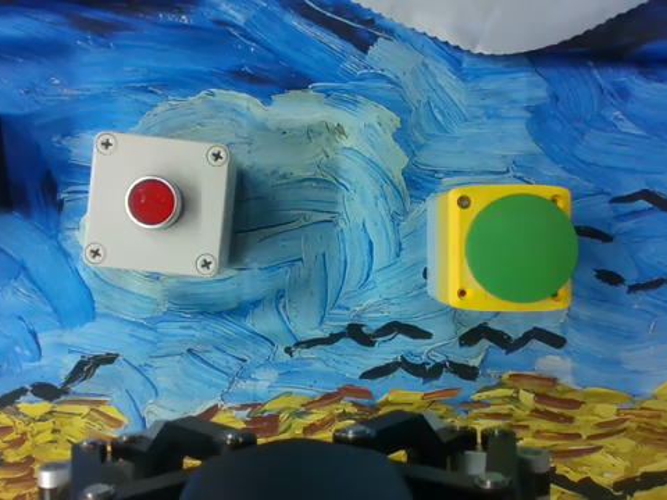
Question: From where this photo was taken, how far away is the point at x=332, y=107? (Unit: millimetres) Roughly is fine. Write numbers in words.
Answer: Four hundred twenty-three millimetres

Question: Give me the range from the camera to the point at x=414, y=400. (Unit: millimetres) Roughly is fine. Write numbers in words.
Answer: Four hundred twenty-six millimetres

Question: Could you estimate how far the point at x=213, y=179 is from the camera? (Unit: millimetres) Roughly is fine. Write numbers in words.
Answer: Three hundred thirty-nine millimetres

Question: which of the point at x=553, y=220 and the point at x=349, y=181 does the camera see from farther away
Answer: The point at x=349, y=181

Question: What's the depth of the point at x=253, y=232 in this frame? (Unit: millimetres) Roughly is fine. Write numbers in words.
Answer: Four hundred twenty-two millimetres

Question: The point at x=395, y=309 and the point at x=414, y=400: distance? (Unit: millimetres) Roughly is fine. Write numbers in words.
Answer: Sixty-three millimetres

